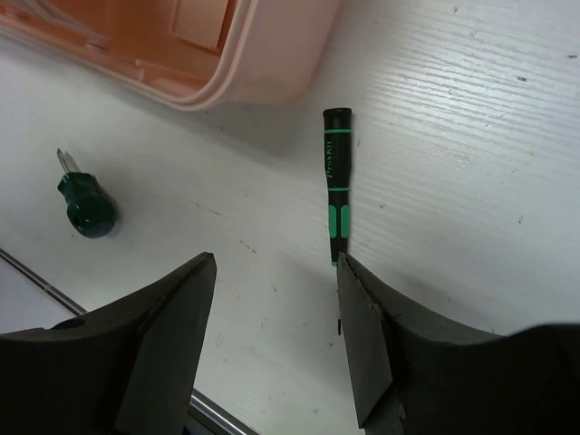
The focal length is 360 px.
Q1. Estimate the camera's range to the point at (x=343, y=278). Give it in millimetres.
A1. Maybe 139 millimetres.

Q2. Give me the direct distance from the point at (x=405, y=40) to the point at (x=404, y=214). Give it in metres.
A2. Somewhere around 0.100 metres.

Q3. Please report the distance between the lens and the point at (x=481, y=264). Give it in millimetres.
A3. 200 millimetres.

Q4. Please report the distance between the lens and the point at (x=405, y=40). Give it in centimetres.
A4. Depth: 20.1 centimetres.

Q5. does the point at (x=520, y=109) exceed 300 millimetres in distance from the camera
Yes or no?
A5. no

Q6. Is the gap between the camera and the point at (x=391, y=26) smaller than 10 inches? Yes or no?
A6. yes

